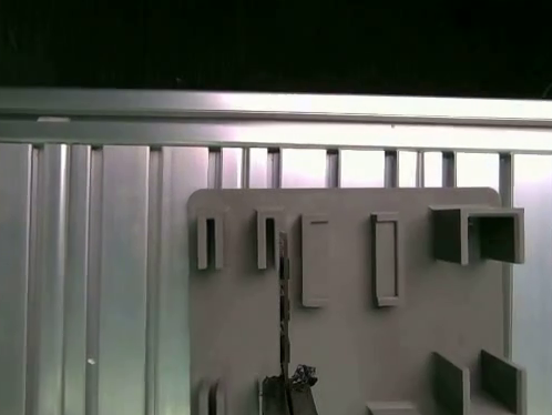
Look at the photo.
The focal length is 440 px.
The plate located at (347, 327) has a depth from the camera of 11.4 inches.
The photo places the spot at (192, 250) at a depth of 11.3 inches.
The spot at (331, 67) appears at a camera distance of 40.7 inches.
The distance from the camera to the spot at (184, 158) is 11.4 inches.
